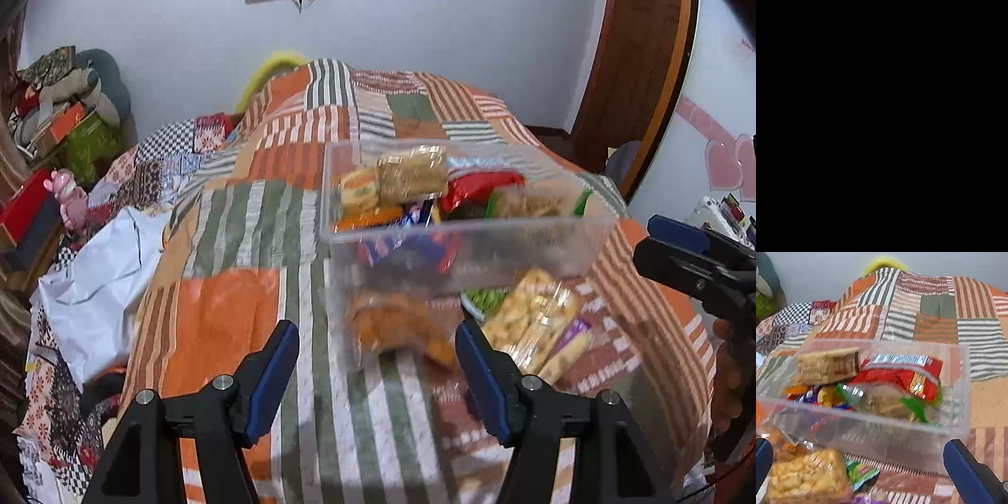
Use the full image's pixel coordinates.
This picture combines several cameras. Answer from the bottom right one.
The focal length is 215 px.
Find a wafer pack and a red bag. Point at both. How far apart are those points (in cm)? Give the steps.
Wafer pack: at (826, 365), depth ≈ 24.5 cm
Red bag: at (904, 372), depth ≈ 24.0 cm
Offset in the image plane ≈ 9.0 cm
Depth offset = 24.5 - 24.0 = 0.5 cm
Distance = √(offset in the image plane² + depth offset²) = √(9.0² + 0.5²) = 9.0 cm
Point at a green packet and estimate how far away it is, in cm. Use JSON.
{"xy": [861, 471], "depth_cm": 20.6}
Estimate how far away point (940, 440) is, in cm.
16.3
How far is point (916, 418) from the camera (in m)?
0.182
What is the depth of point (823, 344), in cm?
35.6
